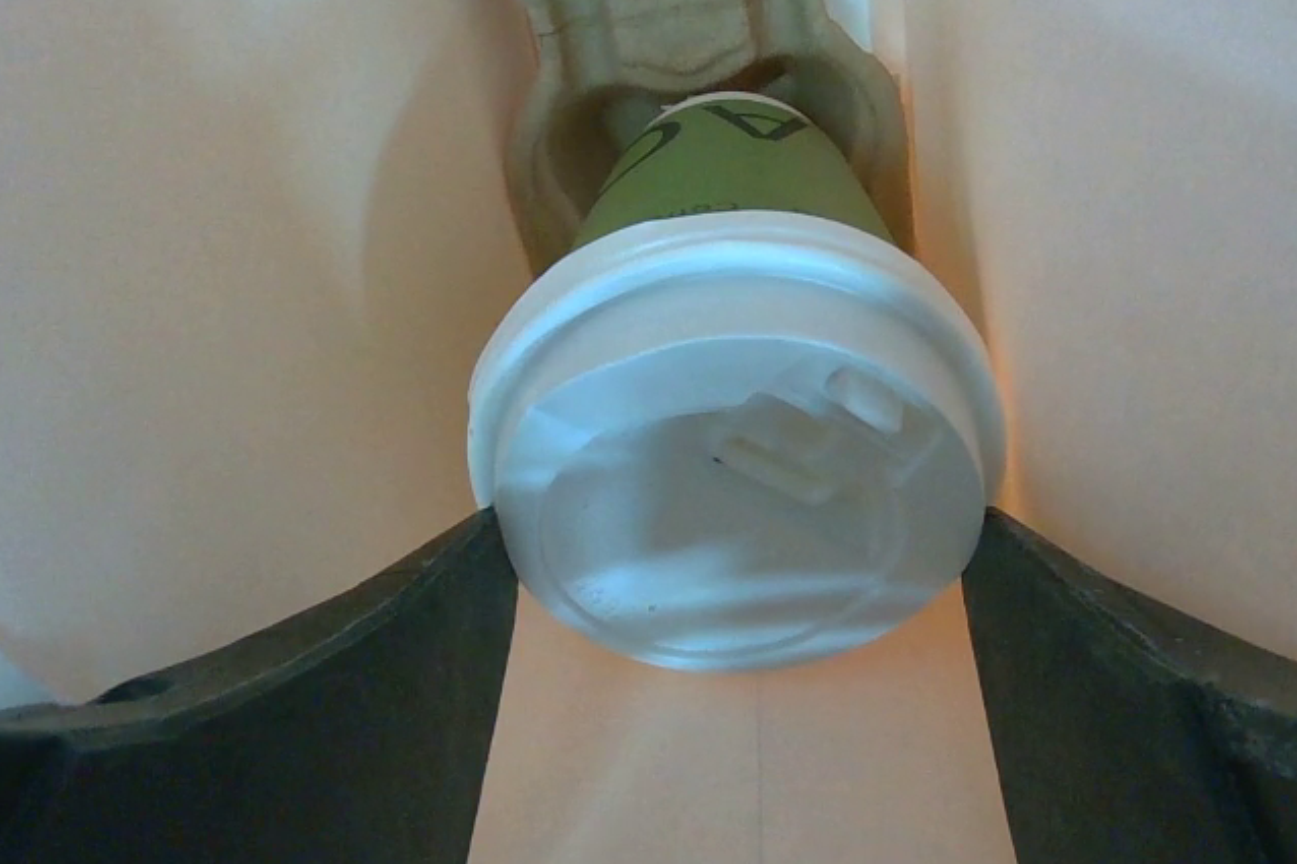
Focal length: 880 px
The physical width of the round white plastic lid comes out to 81 mm.
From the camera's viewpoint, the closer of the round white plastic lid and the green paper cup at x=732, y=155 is the round white plastic lid.
